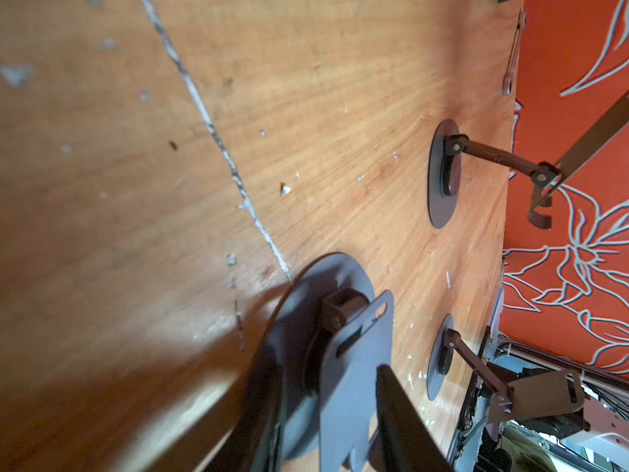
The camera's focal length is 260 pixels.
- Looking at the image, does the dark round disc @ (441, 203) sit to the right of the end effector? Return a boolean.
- true
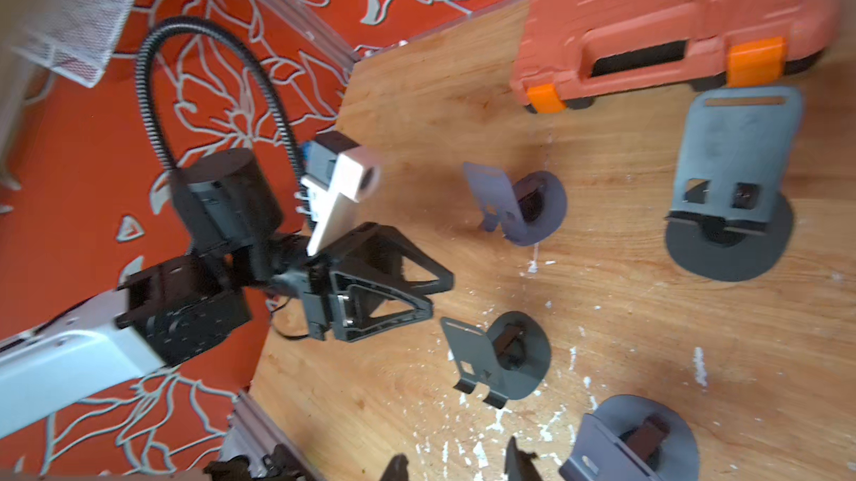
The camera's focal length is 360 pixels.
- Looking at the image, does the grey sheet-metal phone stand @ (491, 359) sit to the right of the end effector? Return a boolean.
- true
